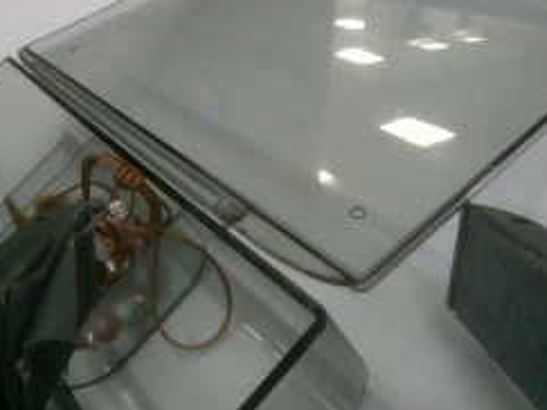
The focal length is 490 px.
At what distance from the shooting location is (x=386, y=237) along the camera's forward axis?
0.134 metres

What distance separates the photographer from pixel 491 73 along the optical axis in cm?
15.3

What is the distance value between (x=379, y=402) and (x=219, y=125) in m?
0.110

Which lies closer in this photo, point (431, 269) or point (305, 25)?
point (431, 269)

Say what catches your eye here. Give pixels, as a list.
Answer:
- cord [133,230]

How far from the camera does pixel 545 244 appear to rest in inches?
3.07

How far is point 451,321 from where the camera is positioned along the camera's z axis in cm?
11.9

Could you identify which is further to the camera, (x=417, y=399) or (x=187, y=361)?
(x=187, y=361)

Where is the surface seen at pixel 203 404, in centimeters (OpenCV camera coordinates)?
(-1.8, 5.2, 12.8)

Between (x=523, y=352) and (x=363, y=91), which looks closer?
(x=523, y=352)

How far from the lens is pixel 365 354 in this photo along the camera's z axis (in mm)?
122

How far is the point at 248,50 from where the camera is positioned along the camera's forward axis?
20.3 cm

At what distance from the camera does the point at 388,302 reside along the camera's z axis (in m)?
0.127

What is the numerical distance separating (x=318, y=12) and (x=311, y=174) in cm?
8.3

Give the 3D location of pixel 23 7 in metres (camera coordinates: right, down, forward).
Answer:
(-0.186, -0.147, 0.344)

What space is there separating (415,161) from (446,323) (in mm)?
48

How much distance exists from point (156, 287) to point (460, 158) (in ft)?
0.309

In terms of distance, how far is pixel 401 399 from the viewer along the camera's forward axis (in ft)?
0.374
